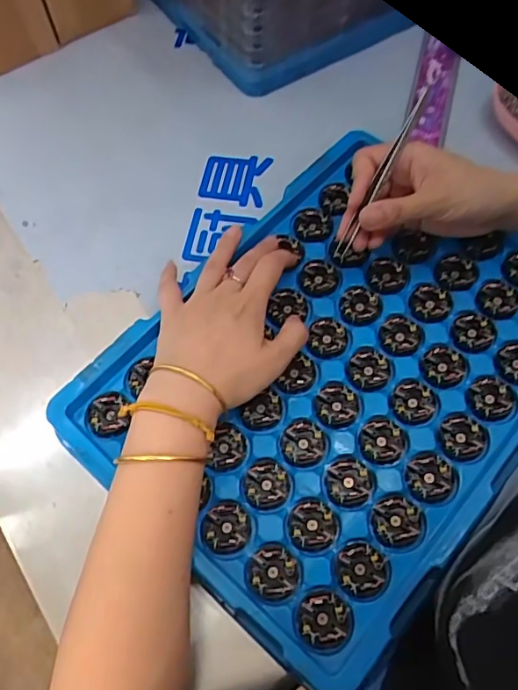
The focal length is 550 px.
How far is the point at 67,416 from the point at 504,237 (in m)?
0.364

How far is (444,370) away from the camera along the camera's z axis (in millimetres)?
407

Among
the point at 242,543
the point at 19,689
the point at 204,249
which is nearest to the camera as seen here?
the point at 242,543

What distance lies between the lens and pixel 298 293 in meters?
0.438

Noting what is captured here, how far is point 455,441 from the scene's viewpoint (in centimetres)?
38.3

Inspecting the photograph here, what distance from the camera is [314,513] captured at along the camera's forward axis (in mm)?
364

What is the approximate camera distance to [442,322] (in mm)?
424

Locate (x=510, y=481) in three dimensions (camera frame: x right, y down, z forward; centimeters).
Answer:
(16.5, 9.0, 36.2)

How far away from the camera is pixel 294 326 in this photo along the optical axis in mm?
389

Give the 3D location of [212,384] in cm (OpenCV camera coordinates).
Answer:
(-3.0, 2.5, 35.3)

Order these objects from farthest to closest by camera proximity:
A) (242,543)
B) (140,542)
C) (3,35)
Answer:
(3,35), (242,543), (140,542)

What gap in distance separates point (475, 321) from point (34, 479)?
1.141 feet

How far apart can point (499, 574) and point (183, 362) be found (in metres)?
0.216

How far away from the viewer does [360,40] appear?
0.562 m

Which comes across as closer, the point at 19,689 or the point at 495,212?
the point at 495,212

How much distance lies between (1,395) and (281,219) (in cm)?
26.7

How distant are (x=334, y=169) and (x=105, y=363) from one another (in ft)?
0.858

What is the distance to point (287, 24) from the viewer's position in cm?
51.2

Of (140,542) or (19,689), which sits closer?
(140,542)

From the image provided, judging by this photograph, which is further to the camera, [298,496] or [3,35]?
[3,35]

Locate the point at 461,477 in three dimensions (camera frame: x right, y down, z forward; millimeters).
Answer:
(136, 89, 370)

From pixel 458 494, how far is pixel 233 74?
453mm

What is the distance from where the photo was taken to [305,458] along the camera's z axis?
380 millimetres
